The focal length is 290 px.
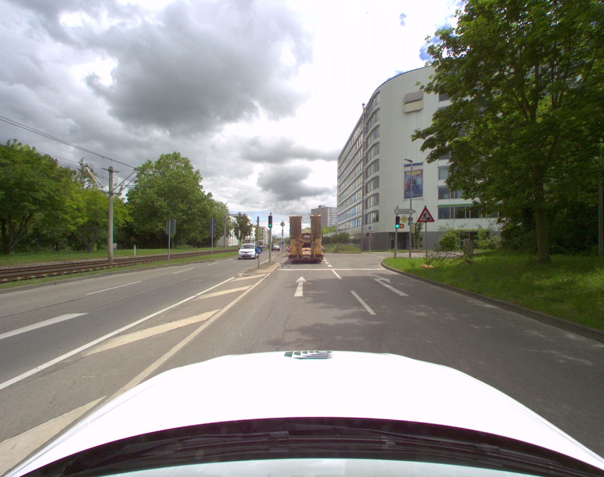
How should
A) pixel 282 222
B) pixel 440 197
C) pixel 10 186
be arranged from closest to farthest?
pixel 10 186
pixel 282 222
pixel 440 197

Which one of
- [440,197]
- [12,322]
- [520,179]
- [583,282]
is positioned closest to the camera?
[12,322]

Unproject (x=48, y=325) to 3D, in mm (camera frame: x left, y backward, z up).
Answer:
(4788, -5509, -1624)

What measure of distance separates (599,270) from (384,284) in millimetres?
5590

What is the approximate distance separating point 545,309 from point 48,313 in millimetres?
10674

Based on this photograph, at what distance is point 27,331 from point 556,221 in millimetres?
24607

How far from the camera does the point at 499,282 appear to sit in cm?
838

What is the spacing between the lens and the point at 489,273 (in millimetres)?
10199

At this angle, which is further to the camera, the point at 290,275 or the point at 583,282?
the point at 290,275

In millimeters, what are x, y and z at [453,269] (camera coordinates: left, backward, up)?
(-6161, -11741, -1238)

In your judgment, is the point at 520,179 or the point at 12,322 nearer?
the point at 12,322

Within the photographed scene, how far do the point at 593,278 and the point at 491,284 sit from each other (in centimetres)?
210

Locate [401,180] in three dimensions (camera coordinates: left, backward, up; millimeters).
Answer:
(-17699, -51676, 10094)

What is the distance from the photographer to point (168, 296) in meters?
8.67

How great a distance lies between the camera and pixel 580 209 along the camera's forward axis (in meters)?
17.3

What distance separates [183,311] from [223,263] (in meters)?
16.4

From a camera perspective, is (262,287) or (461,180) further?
(461,180)

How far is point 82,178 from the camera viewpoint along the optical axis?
39.9 m

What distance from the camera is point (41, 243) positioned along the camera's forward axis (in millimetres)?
34486

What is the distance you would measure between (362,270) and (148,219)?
154 ft

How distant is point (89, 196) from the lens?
28.4 meters

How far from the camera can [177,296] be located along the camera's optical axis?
8561 millimetres

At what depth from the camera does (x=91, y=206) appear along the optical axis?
2771cm
